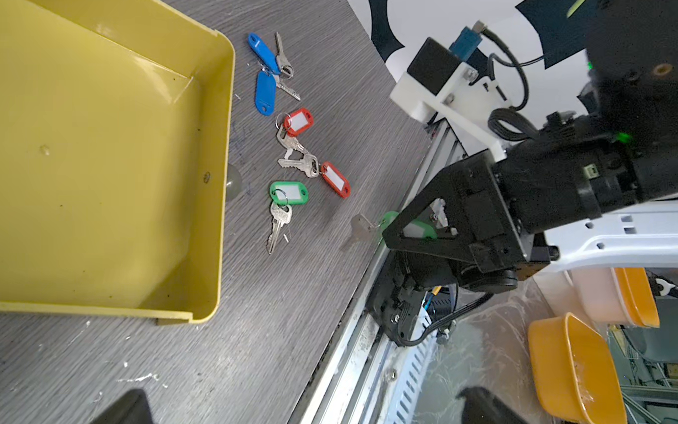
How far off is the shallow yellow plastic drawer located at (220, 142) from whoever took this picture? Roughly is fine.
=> Approximately 0.23 m
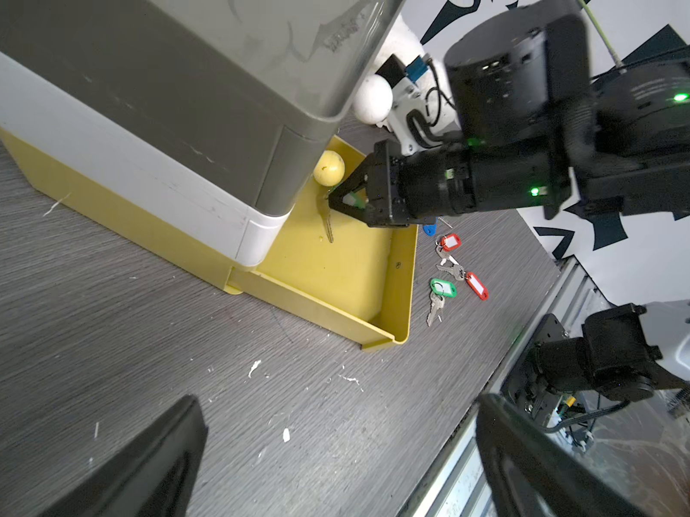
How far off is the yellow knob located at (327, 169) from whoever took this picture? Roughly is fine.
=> Approximately 0.24 m
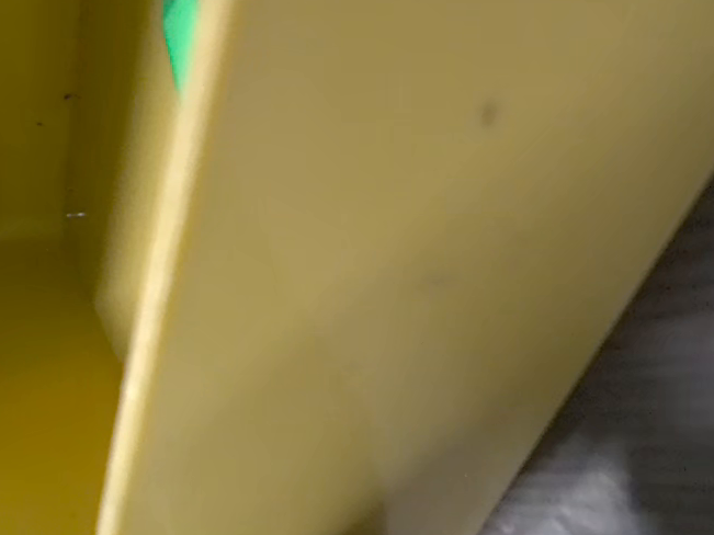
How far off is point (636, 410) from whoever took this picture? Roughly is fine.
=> Approximately 0.10 m
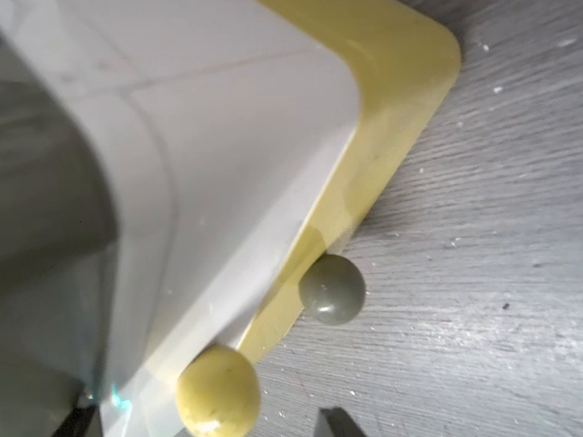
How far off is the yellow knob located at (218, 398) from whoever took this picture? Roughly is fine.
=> Approximately 0.14 m
